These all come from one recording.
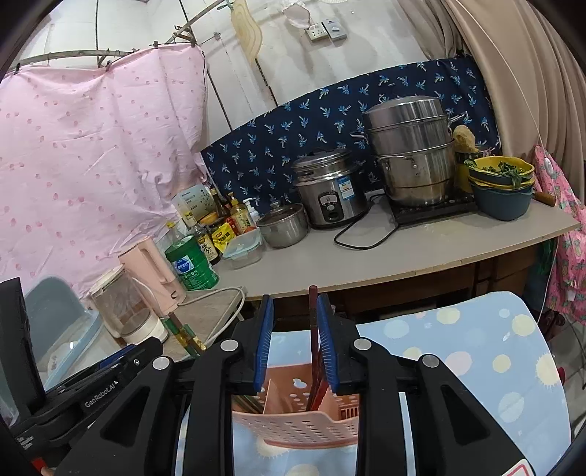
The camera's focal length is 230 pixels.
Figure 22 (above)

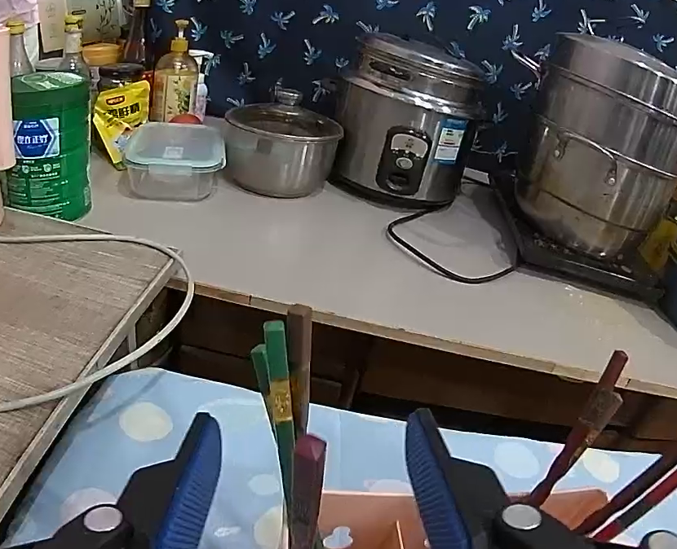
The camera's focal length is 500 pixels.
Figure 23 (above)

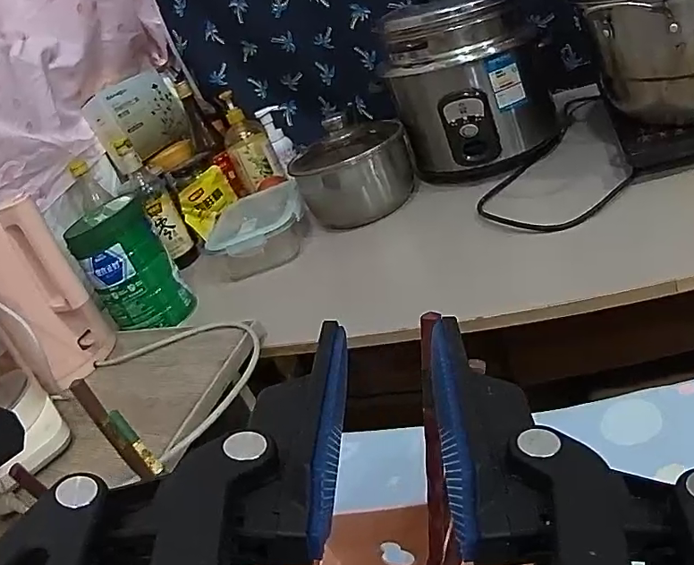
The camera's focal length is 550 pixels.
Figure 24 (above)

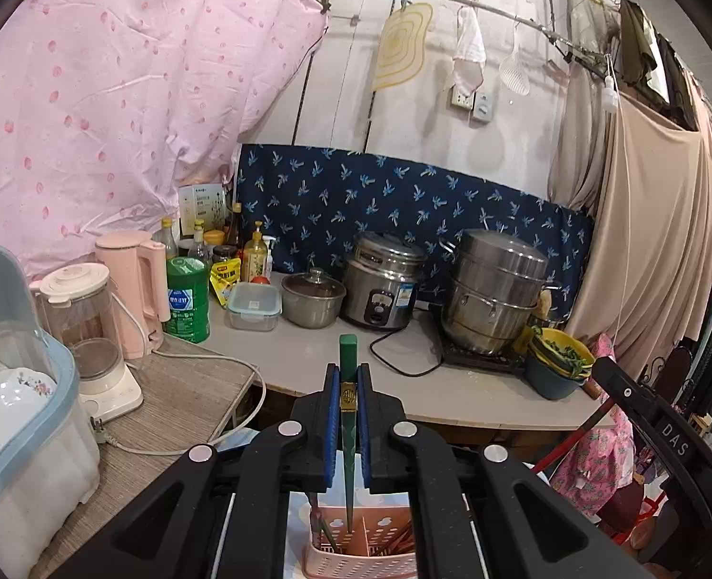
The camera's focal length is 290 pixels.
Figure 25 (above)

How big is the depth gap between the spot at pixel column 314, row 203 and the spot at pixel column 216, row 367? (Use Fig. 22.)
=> roughly 71.6cm
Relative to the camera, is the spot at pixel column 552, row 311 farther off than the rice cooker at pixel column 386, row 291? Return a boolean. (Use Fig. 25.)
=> true
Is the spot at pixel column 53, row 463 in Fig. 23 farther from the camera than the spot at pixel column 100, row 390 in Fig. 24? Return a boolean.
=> false
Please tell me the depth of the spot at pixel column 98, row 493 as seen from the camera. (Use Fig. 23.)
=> roughly 32.9cm
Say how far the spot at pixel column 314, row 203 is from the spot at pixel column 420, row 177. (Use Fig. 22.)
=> roughly 36.9cm
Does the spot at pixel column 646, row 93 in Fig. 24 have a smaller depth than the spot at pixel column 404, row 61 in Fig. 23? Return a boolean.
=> true
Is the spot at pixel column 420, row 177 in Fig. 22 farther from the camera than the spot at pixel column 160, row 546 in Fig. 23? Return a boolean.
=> true
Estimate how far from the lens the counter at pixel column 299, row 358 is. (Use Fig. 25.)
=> roughly 68.2cm
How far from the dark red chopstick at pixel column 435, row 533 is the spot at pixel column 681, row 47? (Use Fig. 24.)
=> roughly 56.9cm
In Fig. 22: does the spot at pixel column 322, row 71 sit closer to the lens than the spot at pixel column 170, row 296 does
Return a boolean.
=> false
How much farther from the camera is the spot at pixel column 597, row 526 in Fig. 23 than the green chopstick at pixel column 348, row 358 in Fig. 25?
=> 8.1cm
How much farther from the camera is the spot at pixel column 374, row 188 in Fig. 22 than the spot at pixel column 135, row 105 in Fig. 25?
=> 57.2cm
